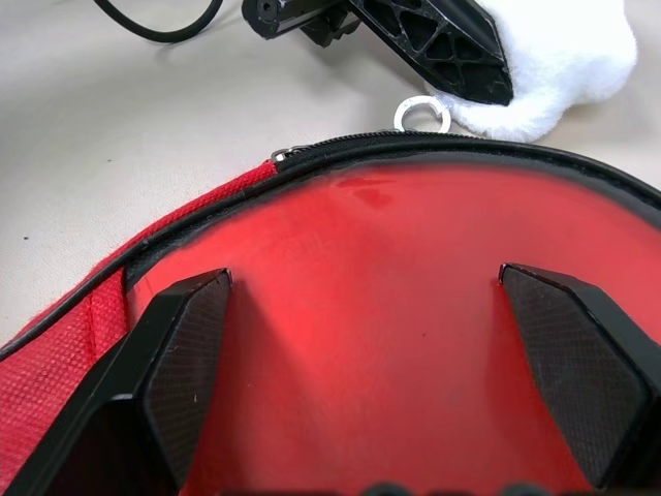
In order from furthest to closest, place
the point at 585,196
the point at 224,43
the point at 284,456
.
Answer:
1. the point at 224,43
2. the point at 585,196
3. the point at 284,456

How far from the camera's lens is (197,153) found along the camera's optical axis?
15.8 cm

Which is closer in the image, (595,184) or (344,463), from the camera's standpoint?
(344,463)

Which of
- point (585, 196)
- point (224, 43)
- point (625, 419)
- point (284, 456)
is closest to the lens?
point (625, 419)

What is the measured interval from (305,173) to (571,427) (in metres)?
0.085

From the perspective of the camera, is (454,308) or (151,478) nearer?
(151,478)

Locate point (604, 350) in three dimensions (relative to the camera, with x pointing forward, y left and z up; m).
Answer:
(0.066, -0.046, -0.017)

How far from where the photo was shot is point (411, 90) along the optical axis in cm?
16.8

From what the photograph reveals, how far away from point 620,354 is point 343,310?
0.056 meters

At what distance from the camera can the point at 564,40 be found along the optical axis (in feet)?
0.406

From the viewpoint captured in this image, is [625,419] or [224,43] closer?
[625,419]

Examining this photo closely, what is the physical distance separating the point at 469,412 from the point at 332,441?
0.099ft

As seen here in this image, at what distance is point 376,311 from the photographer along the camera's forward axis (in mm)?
100

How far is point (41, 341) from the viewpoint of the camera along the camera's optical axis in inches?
3.59

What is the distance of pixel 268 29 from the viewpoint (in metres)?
0.142

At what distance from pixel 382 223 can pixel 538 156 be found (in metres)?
0.056

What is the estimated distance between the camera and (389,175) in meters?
0.118

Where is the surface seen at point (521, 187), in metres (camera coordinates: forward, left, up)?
(0.118, -0.057, 0.018)

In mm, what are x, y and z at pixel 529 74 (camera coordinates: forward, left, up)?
(131, -66, 56)

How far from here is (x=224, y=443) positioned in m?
0.085

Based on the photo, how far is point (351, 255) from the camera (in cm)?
10.8

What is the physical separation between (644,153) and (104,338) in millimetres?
189

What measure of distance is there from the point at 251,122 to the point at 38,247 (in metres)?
0.089
